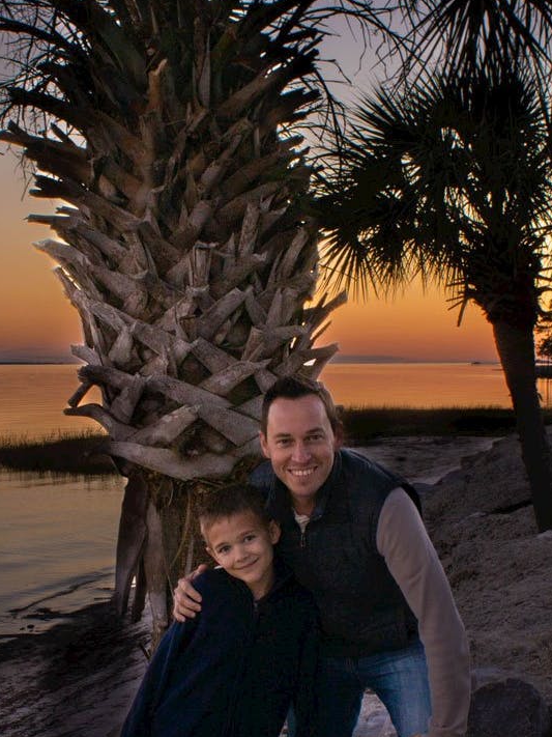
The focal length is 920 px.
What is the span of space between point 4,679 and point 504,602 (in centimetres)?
674

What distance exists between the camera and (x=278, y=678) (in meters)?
2.85

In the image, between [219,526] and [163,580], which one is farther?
[163,580]

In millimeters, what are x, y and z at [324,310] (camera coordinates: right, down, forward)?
(183, -216, 3604)

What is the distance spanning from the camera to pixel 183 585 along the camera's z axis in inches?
112

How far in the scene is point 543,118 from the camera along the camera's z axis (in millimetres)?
7847

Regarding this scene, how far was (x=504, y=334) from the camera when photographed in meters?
11.2

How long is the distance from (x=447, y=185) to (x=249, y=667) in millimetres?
7155

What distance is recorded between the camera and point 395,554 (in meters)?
2.71

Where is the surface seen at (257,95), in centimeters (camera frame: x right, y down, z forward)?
(-8, -103, 369)

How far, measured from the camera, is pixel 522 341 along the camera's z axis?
36.7 ft

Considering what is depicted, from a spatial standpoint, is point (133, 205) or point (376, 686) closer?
point (376, 686)

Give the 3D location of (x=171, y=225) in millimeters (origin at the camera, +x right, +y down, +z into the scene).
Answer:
(-394, -527, 3506)

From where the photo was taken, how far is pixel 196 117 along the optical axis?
3534mm

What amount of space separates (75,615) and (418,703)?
43.0ft

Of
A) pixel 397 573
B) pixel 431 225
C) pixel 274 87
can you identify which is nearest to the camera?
pixel 397 573

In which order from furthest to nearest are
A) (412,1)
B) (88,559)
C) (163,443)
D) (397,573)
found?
1. (88,559)
2. (412,1)
3. (163,443)
4. (397,573)

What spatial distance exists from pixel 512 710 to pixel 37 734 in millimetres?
6132

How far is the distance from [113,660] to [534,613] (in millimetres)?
6513

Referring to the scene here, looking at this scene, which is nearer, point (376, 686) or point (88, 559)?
point (376, 686)

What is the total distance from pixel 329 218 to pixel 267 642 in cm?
452

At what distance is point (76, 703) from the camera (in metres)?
10.1

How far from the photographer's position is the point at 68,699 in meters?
10.3
